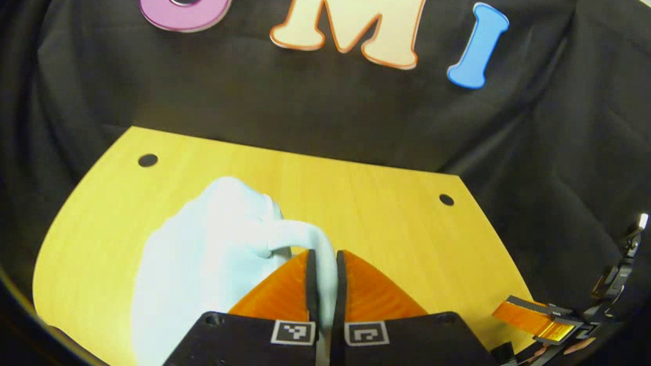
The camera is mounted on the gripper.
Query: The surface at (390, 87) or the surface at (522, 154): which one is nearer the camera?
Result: surface at (390, 87)
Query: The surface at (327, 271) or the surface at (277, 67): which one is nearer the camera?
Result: surface at (327, 271)
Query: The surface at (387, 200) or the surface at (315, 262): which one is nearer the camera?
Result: surface at (315, 262)
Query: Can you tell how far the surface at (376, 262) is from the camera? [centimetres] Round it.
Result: 43
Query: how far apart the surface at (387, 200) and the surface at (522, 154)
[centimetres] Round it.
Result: 55
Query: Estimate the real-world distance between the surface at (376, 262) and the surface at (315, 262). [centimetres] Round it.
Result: 34
